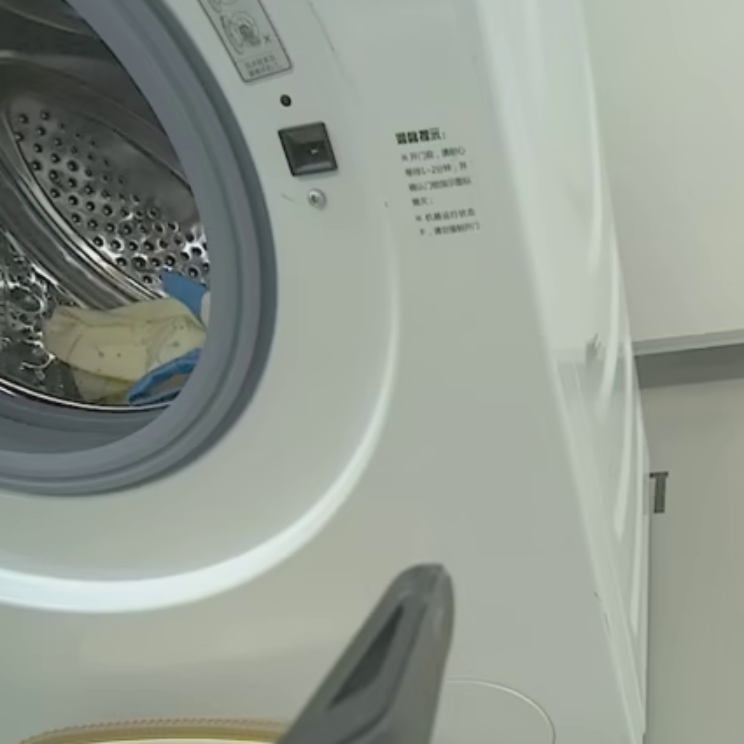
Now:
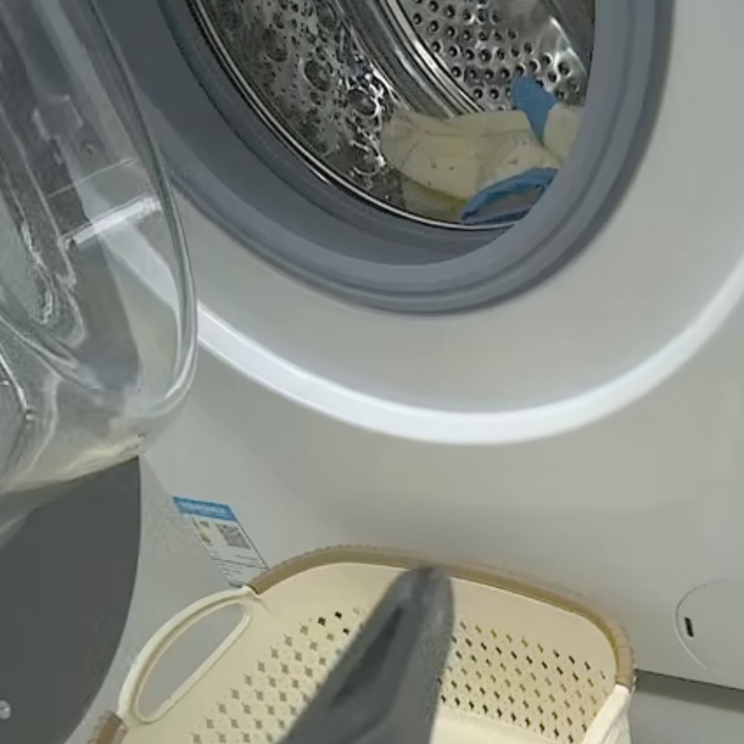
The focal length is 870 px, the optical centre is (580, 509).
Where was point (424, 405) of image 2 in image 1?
[114, 578]
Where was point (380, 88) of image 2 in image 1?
[44, 284]
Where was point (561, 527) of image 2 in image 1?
[269, 670]
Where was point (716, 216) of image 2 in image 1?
[343, 379]
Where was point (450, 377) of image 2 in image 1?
[135, 547]
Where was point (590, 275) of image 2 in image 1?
[248, 439]
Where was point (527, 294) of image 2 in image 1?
[194, 463]
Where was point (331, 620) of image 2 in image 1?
out of view
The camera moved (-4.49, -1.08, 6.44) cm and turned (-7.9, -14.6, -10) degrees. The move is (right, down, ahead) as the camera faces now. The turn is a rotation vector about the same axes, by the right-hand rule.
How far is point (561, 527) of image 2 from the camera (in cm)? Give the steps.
Same point in image 1: (269, 670)
Lens distortion: small
With the camera's turn undone = (269, 670) rotated by (7.9, 14.6, 10) degrees = (493, 509)
Shift in x = 493 - 561 = -68 px
Pixels from centre = 493 - 580 = -87 px
Depth = (focal length · move right - pixels from centre · move ahead) / shift = (870 · (-4.49) - (-87) · 6.44) / (-68) = (-3906.3 - (-560.28)) / (-68) = -3346.02 / (-68) = 49.2 cm
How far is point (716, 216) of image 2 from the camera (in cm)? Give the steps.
Same point in image 1: (343, 379)
Lens distortion: small
With the camera's turn undone = (343, 379) rotated by (7.9, 14.6, 10) degrees = (602, 239)
Shift in x = 602 - 716 = -114 px
Pixels from centre = 602 - 580 = 22 px
Depth = (focal length · move right - pixels from centre · move ahead) / shift = (870 · (-4.49) - 22 · 6.44) / (-114) = (-3906.3 - 141.68) / (-114) = -4047.98 / (-114) = 35.5 cm
